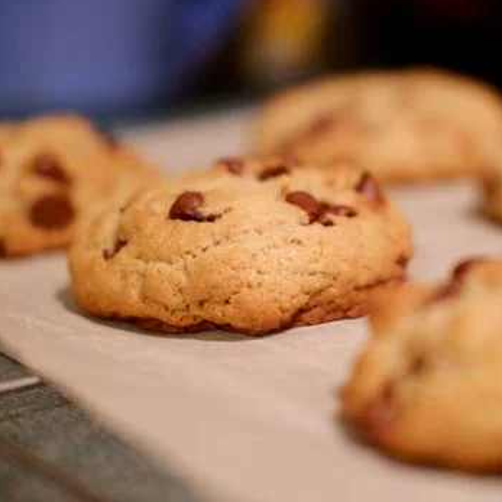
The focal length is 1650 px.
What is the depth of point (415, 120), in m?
0.573
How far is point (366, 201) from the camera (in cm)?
43.3
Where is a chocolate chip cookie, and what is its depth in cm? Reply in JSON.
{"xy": [243, 249], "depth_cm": 40.4}
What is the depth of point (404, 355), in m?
0.337
